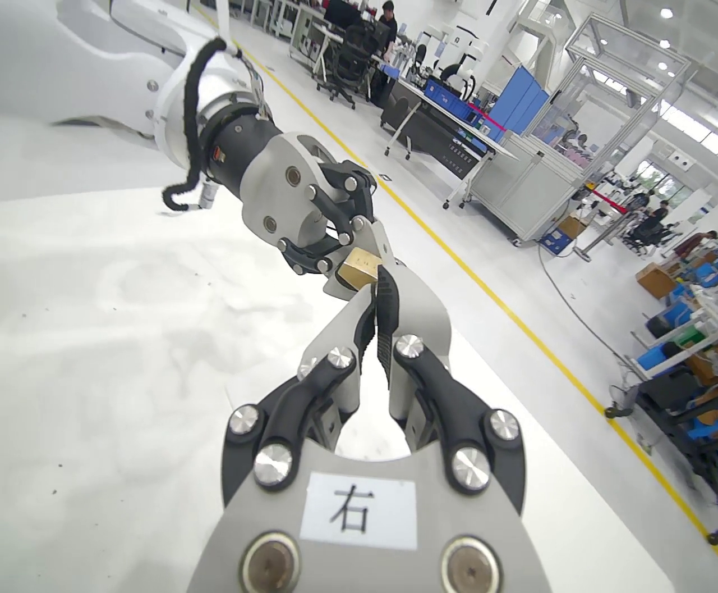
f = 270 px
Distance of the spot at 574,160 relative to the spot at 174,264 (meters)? approximately 3.64 meters
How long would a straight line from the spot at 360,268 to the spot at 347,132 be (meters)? approximately 3.74 meters
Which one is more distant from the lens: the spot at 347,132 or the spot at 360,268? the spot at 347,132
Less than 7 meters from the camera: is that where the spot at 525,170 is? yep
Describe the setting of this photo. A robotics lab or workshop
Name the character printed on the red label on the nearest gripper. The label is white; it reads 右.
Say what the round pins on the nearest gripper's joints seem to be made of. Shiny metal
